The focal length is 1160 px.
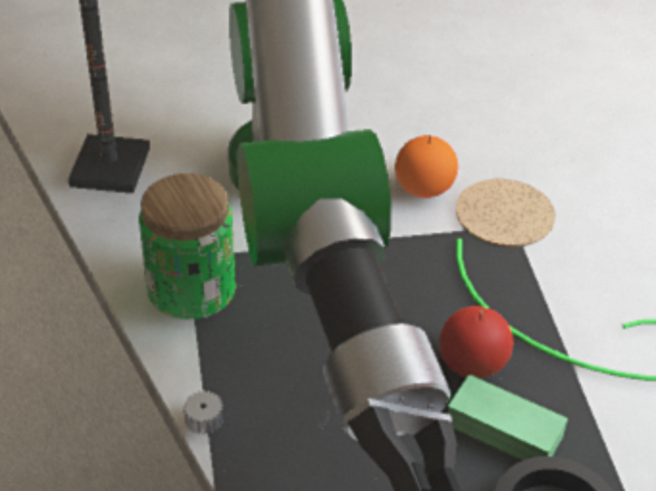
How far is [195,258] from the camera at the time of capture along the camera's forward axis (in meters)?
1.039

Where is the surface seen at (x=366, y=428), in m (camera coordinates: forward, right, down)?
(0.787, 0.026, 0.124)

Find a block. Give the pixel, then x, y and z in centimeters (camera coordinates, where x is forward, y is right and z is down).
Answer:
(504, 420), at (99.0, 15.0, 14.9)

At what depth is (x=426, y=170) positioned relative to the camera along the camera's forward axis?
3.919 ft

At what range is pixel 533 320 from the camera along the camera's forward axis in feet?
3.647

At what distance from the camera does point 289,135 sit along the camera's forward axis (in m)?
0.918

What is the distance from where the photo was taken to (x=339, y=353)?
32.45 inches

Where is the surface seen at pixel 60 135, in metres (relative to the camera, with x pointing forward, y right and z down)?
(1.297, -0.299, -0.122)

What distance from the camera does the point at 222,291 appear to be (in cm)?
108.7

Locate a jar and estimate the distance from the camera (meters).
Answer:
[187,245], 1.028 meters

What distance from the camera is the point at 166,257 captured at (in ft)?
3.407

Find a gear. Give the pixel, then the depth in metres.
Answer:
[202,413], 0.994 metres

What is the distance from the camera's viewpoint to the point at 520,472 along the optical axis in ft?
3.128

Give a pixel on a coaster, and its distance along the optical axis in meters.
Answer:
[504,212], 1.217 meters
